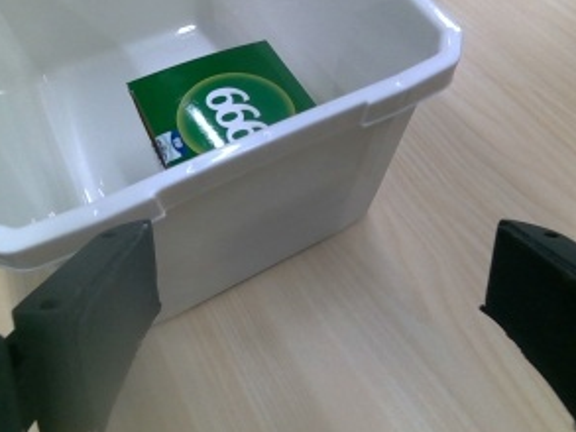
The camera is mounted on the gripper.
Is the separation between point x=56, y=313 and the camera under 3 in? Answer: yes
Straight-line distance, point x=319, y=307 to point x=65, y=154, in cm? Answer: 19.1 cm
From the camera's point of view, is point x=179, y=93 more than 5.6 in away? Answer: yes
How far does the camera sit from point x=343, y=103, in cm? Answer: 14.1 cm
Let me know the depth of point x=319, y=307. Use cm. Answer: 23.4 cm
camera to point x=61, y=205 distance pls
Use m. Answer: 0.228 m
